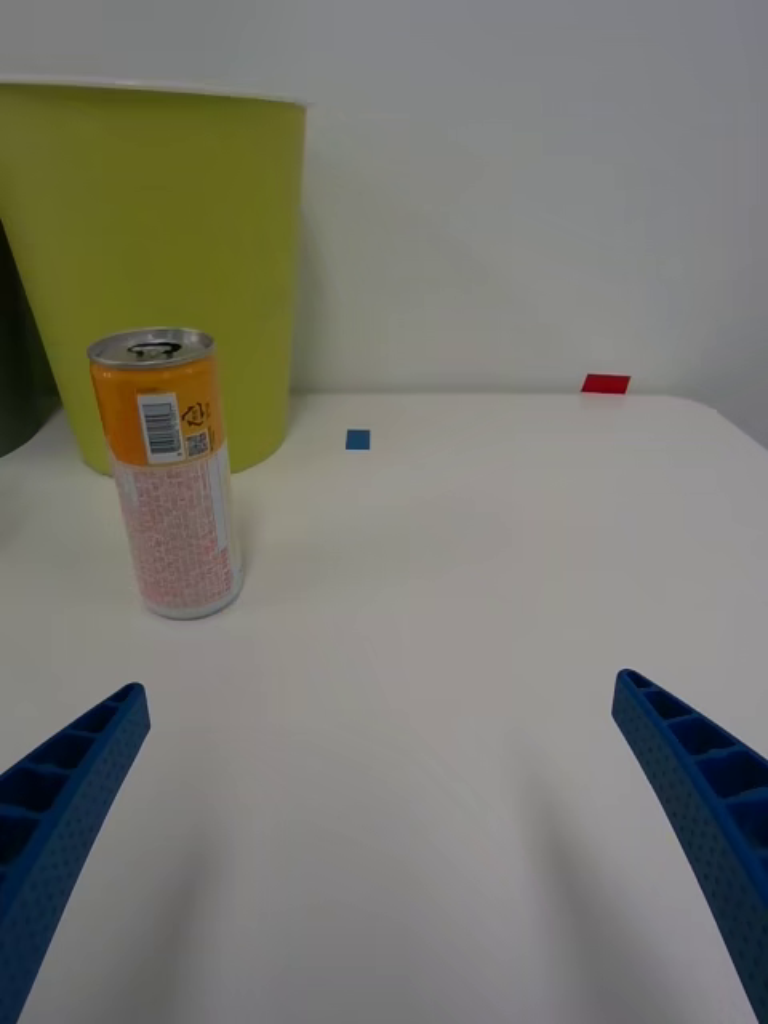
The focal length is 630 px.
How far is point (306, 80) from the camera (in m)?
0.462
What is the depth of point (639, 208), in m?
0.523
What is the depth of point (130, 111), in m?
0.305
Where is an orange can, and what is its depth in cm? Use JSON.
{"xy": [165, 471], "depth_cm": 26.8}
